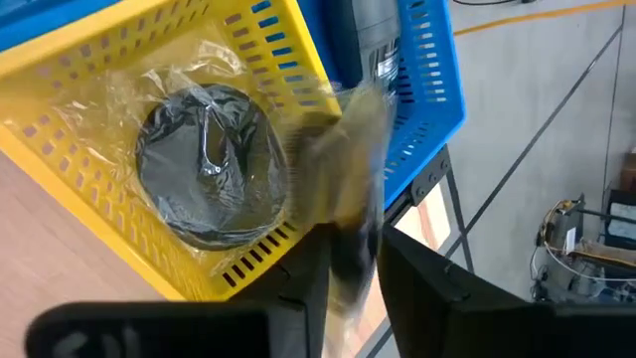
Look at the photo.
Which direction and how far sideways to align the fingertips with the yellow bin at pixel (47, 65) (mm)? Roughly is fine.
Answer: 95 left
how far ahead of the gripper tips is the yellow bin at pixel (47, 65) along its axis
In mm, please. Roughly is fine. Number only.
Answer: 8
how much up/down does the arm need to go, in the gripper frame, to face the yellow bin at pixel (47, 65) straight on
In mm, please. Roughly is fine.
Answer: 55 up
